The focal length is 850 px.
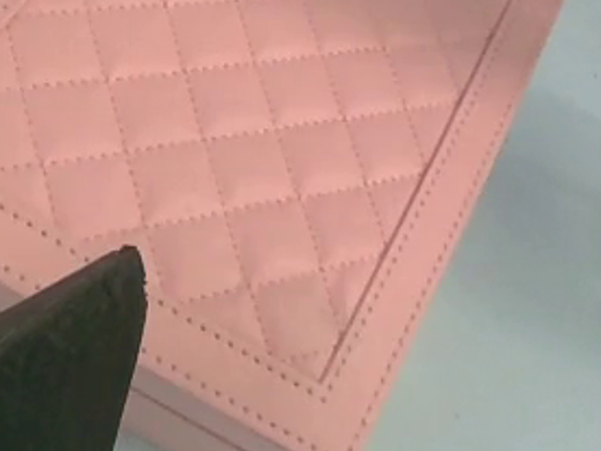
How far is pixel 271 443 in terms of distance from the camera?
243 mm

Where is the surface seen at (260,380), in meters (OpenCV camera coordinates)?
(-0.011, 0.043, 0.245)

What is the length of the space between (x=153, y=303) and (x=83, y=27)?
8.7 centimetres

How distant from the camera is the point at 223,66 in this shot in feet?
0.895

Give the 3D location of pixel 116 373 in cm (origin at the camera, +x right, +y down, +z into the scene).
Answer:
(-2.9, 2.3, 14.0)

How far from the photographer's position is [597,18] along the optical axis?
19.32 inches

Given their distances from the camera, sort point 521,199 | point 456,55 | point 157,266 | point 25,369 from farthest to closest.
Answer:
1. point 521,199
2. point 456,55
3. point 157,266
4. point 25,369

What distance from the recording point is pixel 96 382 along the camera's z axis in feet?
0.434

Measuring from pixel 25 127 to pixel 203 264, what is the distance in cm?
6.3

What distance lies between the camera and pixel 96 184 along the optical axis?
24.8cm

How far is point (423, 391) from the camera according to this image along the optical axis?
0.383m

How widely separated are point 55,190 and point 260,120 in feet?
0.215

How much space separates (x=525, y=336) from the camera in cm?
40.9

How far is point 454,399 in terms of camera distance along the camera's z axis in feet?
1.267

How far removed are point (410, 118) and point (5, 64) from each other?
12.9cm

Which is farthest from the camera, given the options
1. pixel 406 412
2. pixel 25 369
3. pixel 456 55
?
pixel 406 412

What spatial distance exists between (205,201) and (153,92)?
37 millimetres

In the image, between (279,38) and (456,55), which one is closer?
(279,38)

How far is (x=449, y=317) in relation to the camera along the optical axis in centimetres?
39.7

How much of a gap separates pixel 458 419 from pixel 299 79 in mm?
185

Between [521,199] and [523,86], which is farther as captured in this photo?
[521,199]

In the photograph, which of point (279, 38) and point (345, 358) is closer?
point (345, 358)

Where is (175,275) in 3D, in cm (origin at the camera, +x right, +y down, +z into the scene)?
(-3.5, 1.4, 24.7)
